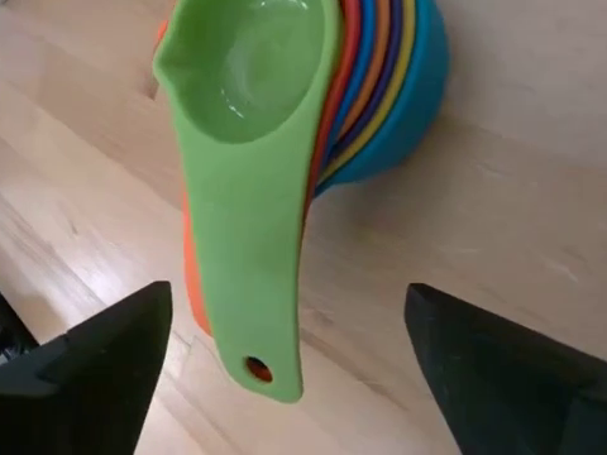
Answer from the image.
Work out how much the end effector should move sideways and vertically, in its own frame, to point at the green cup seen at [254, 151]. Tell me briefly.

It's 0.011 meters left and 0.037 meters up.

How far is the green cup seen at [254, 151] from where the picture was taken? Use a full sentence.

The camera is 0.102 meters from the green cup seen at [254, 151].

